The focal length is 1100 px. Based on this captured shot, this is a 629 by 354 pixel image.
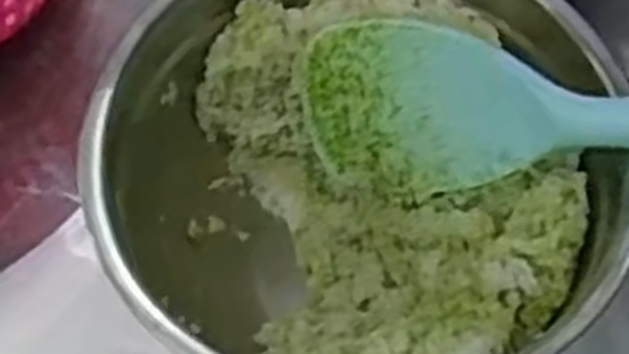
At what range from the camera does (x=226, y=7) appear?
44.0cm

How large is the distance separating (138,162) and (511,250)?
14.3 cm

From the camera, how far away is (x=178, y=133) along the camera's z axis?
45.5 cm

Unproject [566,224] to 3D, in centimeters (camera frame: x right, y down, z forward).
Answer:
(9.2, 1.8, 40.4)

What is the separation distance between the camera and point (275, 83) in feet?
1.455

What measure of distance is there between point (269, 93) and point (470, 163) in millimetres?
88

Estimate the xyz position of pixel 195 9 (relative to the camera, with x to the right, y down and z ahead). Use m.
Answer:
(-0.046, -0.065, 0.428)

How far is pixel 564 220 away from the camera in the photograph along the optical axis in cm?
40.3

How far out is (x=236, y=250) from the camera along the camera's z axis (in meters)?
0.474

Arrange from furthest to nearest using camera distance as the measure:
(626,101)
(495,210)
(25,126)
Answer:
(25,126), (495,210), (626,101)

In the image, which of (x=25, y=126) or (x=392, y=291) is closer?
(x=392, y=291)

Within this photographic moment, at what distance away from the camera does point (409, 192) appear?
44.0cm

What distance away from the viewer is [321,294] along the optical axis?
1.504 feet

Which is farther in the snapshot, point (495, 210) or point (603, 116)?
point (495, 210)

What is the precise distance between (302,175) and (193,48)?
0.237ft

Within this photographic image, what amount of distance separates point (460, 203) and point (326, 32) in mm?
85

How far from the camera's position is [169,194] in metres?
0.444

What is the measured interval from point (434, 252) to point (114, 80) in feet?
0.457

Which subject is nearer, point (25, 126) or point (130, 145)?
point (130, 145)

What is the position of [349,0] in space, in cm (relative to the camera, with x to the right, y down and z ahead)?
(1.4, -7.1, 44.1)

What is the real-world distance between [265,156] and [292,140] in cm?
1.4

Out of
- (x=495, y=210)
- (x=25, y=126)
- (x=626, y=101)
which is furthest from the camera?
(x=25, y=126)

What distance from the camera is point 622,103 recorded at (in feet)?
1.254
